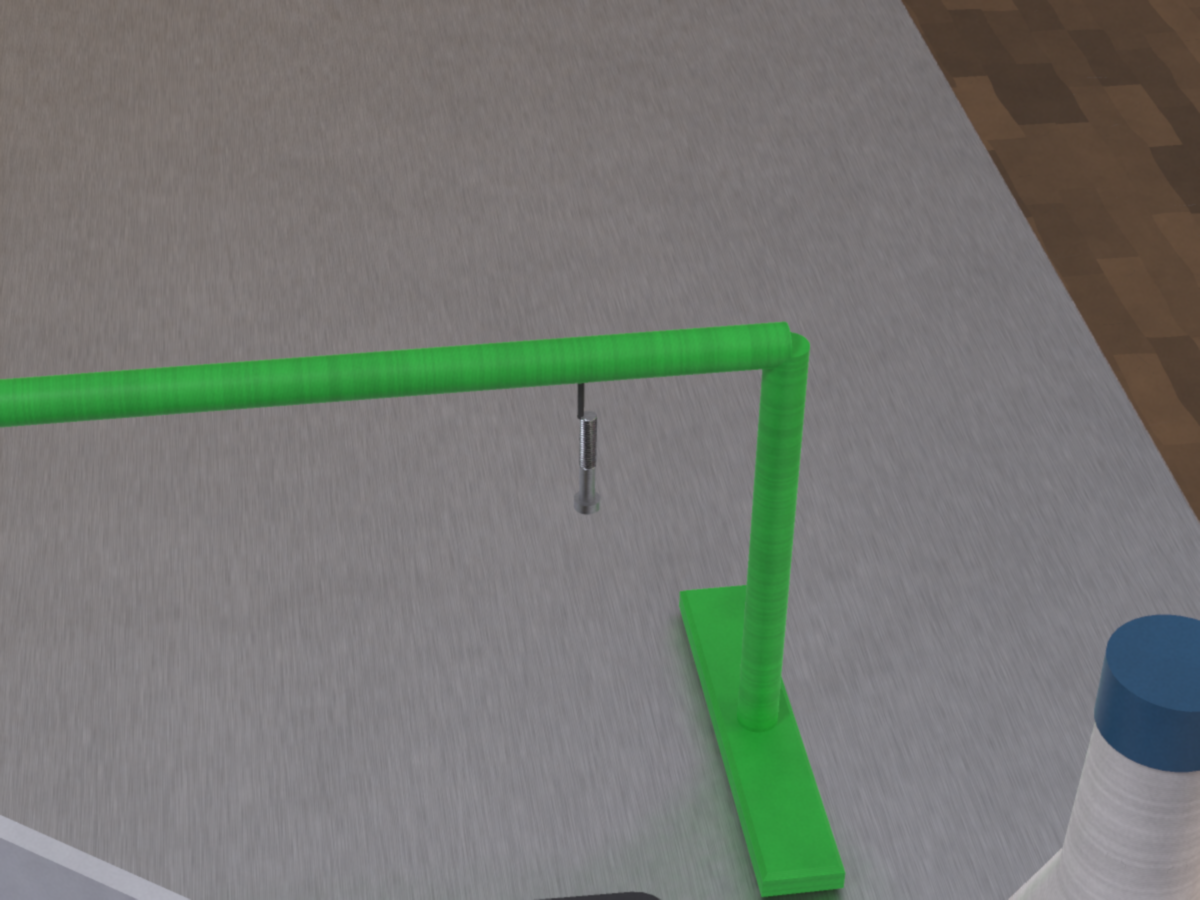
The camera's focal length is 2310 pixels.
Which one's further back, pixel (749, 436) or the bolt near (587, 466)?
pixel (749, 436)

Which one's further back, pixel (1175, 879) or pixel (278, 848)?
pixel (278, 848)

Which one's further back, pixel (1150, 662) or pixel (101, 425)?
pixel (101, 425)

